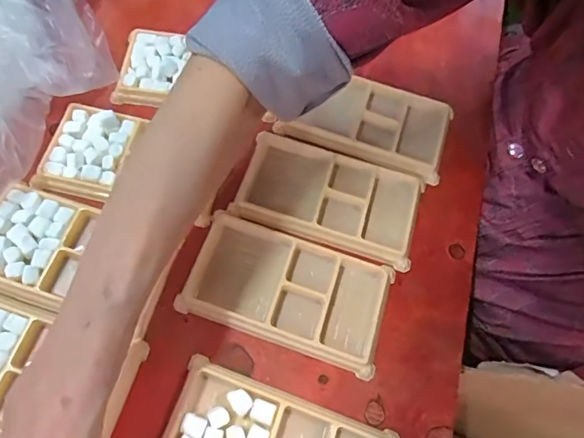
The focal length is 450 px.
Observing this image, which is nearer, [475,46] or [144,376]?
[144,376]

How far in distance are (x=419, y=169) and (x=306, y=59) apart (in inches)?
6.45

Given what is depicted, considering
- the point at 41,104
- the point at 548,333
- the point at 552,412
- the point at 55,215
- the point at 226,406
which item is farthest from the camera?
the point at 552,412

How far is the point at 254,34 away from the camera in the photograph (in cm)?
22.6

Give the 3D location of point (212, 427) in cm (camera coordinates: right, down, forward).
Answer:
(-4.8, 12.5, 26.5)

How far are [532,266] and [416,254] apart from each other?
107 millimetres

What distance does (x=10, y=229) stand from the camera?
0.971ft

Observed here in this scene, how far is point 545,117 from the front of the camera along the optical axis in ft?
0.986

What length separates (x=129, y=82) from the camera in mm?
359

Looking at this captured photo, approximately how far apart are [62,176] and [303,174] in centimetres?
18.3

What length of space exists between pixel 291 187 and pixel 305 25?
5.63 inches

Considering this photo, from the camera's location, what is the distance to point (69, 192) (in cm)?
32.0

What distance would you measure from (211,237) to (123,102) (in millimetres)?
144

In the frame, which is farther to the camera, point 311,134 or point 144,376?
point 311,134

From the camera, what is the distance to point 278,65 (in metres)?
0.233

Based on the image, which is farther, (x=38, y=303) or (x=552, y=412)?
(x=552, y=412)

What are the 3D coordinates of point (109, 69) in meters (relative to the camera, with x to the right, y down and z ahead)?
(-0.148, -0.121, 0.349)

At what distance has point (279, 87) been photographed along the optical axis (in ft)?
0.805

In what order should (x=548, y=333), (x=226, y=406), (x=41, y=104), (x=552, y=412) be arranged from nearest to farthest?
(x=226, y=406) < (x=41, y=104) < (x=548, y=333) < (x=552, y=412)

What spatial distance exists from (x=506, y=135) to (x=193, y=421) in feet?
1.049

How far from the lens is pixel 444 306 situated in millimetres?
325

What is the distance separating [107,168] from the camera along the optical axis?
326mm

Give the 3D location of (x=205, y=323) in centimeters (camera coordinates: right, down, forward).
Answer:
(-5.9, 7.0, 29.7)
